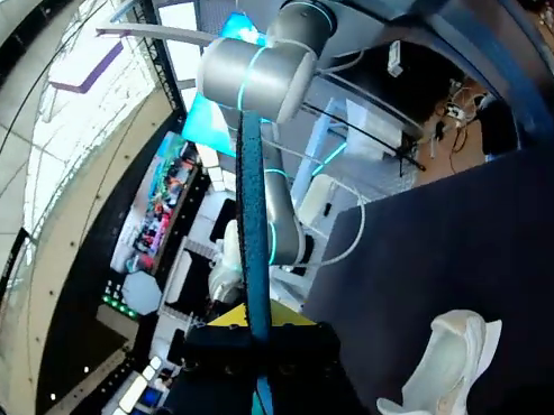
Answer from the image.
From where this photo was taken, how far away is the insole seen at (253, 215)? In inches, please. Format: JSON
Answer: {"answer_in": 3.0}
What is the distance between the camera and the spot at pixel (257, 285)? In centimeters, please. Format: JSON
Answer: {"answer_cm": 7.8}
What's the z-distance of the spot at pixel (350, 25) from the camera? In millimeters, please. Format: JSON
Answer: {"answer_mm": 391}
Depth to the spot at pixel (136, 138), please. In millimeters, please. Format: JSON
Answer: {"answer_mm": 4978}
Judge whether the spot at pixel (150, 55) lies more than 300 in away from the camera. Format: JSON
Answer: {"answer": false}
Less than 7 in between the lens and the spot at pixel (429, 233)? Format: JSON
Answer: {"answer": false}
